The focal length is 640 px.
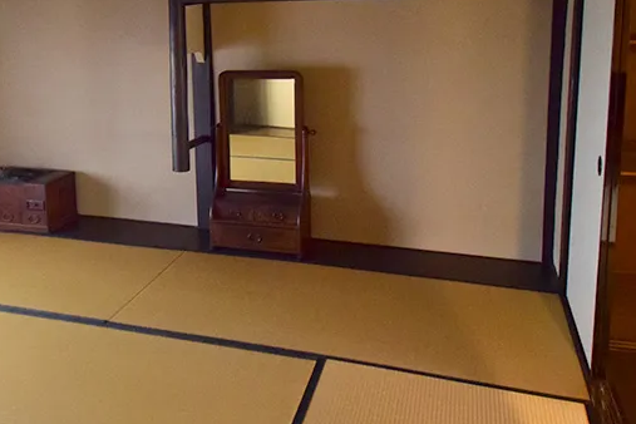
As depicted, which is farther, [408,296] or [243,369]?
[408,296]

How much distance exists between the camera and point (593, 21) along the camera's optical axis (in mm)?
3208

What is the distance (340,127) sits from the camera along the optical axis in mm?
4530

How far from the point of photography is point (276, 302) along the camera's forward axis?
3.85 meters

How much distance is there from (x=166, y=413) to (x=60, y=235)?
2.50 meters

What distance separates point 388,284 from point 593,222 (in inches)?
51.8

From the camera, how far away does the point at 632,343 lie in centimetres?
335

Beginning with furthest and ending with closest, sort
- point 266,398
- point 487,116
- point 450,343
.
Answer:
point 487,116 → point 450,343 → point 266,398

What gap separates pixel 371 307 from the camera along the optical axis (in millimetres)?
3857

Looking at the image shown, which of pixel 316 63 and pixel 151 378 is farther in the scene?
pixel 316 63

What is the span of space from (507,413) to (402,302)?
1.02 meters

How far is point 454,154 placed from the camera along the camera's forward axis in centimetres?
442

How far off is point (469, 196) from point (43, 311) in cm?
280

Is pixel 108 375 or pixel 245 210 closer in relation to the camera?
pixel 108 375

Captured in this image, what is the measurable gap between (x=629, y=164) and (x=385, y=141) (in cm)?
159

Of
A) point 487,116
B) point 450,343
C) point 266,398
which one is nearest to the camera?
point 266,398

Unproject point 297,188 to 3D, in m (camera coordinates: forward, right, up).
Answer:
(4.46, -0.16, 0.18)

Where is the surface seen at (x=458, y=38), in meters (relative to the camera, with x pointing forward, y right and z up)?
(4.19, 0.87, 1.13)

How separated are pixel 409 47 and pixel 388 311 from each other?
1703mm

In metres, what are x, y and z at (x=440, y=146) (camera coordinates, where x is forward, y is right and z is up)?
(4.43, 0.78, 0.46)

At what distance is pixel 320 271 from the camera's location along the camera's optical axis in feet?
14.1

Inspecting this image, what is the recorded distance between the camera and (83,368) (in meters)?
3.09

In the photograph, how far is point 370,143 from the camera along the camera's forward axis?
4518mm
